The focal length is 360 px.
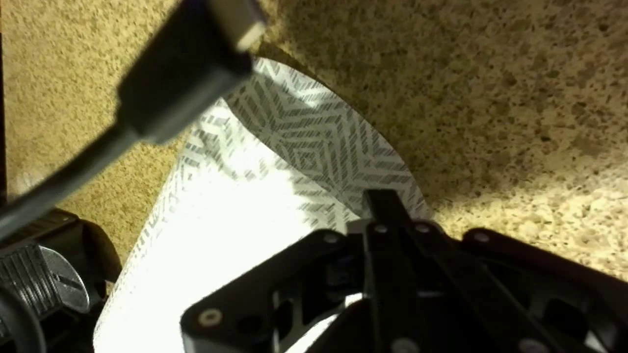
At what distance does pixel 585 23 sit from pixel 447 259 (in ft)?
0.46

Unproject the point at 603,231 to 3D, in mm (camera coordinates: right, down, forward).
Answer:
(152, 28, 190)

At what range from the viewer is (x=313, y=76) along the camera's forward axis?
0.24 meters

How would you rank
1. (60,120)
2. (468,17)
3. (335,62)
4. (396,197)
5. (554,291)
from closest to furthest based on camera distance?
1. (554,291)
2. (396,197)
3. (468,17)
4. (335,62)
5. (60,120)

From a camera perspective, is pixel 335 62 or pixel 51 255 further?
pixel 51 255

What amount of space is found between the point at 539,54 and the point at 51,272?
21.39 inches

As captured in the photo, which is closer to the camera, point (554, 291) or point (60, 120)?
point (554, 291)

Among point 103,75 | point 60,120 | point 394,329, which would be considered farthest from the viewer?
point 60,120

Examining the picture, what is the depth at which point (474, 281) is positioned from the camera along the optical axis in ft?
0.30

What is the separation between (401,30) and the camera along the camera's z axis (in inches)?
8.02

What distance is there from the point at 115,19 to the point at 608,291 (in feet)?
1.23

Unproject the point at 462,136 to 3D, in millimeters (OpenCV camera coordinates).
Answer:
(85, -24, 208)

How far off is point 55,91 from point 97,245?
0.20 metres

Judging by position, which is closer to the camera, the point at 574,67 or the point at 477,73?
the point at 574,67

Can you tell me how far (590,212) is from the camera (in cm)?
19.0

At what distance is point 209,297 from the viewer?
3.67 inches

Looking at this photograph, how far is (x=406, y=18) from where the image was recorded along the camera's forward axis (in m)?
0.20

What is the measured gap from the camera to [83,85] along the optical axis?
0.37 meters

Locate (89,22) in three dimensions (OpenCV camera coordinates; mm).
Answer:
(-209, -143, 333)

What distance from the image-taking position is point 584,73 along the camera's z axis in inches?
6.72

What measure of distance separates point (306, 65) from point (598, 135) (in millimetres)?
167

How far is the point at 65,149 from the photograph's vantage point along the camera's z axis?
43.8cm
